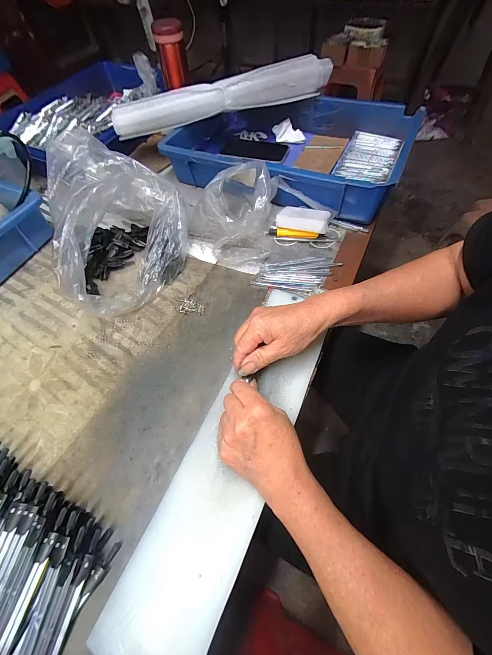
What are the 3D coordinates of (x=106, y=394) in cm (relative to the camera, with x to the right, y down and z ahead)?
(-17.5, 8.5, 34.5)

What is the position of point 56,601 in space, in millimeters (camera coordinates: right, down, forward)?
(-158, 229, 228)

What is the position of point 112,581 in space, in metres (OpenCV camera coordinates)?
(-0.120, 0.228, 0.245)

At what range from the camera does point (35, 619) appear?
0.22 m

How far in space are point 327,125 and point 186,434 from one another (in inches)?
26.00

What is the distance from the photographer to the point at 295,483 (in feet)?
0.78

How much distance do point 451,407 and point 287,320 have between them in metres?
0.15

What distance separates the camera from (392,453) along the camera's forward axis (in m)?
0.26

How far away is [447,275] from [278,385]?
0.729 feet

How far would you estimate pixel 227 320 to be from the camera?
15.28 inches

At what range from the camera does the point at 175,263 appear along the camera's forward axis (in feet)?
1.39

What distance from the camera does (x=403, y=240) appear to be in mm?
1263

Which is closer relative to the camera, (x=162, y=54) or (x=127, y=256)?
(x=127, y=256)

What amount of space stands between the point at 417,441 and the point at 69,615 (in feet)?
1.08

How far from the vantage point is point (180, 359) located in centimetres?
36.4

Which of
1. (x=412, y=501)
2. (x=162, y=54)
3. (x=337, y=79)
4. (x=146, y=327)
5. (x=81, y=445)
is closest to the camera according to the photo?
(x=412, y=501)

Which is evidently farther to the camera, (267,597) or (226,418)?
(267,597)

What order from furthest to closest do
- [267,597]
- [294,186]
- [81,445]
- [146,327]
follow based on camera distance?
[267,597] > [294,186] > [146,327] > [81,445]

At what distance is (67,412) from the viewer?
33.4 cm

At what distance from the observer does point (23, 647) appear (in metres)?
0.22

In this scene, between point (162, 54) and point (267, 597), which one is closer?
point (162, 54)

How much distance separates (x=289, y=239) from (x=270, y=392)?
267mm

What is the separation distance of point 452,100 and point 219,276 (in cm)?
191.0
